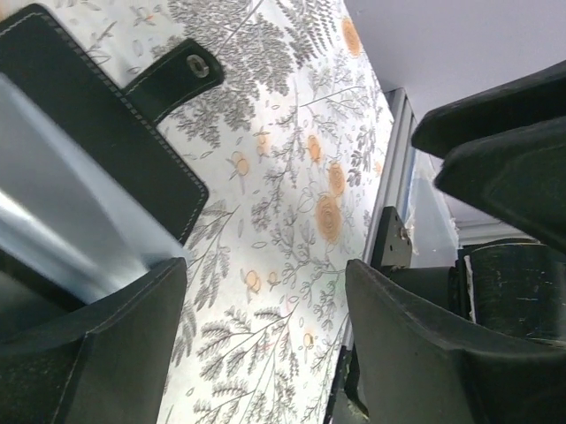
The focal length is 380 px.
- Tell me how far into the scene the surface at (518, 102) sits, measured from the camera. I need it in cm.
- 12.1 cm
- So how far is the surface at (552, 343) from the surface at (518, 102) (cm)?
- 19.9 cm
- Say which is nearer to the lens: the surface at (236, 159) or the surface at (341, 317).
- the surface at (236, 159)
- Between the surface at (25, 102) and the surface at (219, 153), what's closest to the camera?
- the surface at (25, 102)
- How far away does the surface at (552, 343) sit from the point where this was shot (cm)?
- 24.6 cm
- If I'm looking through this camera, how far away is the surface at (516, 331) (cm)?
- 25.1 cm
